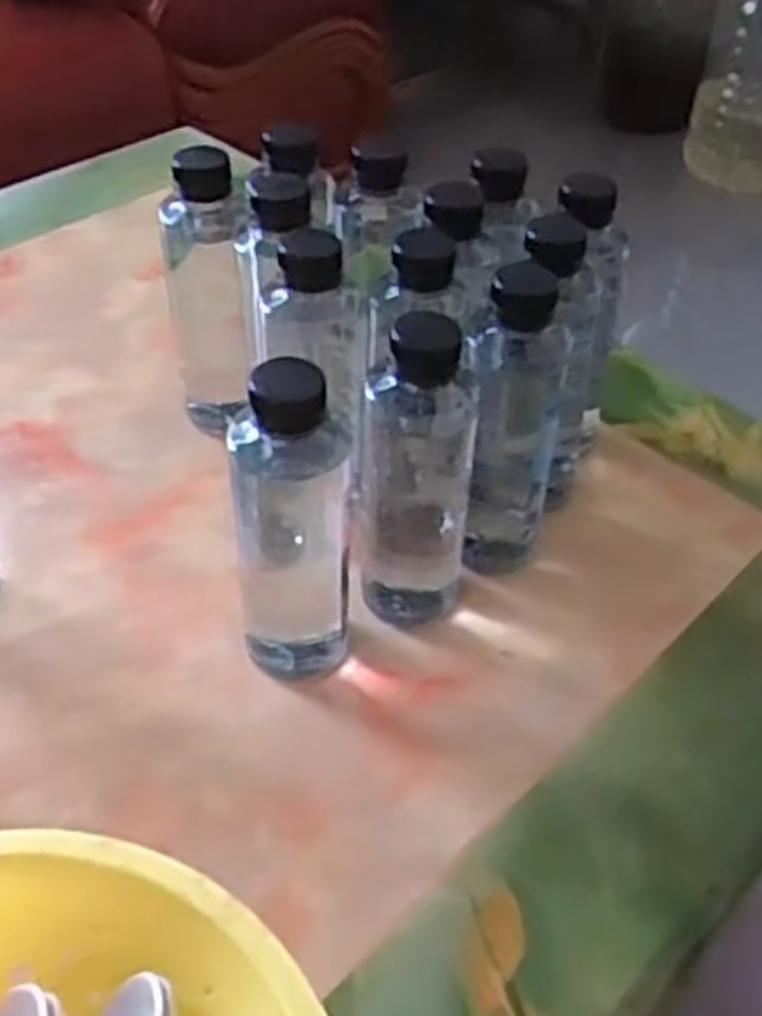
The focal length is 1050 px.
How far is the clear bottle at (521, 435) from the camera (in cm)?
54.9
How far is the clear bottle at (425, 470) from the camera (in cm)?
51.0
